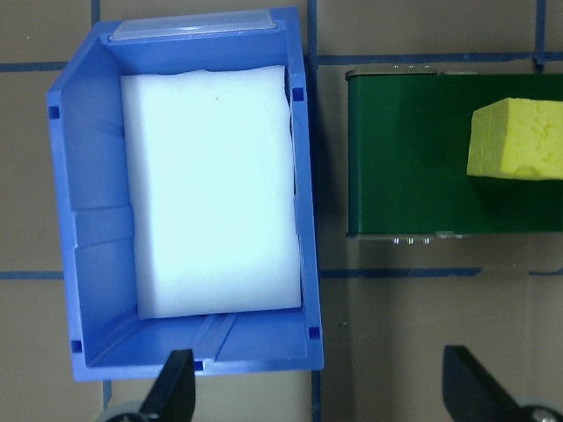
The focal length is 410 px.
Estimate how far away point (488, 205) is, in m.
0.318
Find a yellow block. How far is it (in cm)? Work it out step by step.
Position in the image: (516, 132)
Endpoints: (514, 177), (519, 98)
Span in pixels = sqrt((519 - 514)^2 + (177 - 98)^2) = 79 px
Actual span: about 5.3 cm
Depth = focal length * actual span / span in pixels = 410 * 5.3 / 79 = 27.5 cm
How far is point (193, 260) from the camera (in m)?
0.366
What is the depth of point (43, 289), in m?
0.398
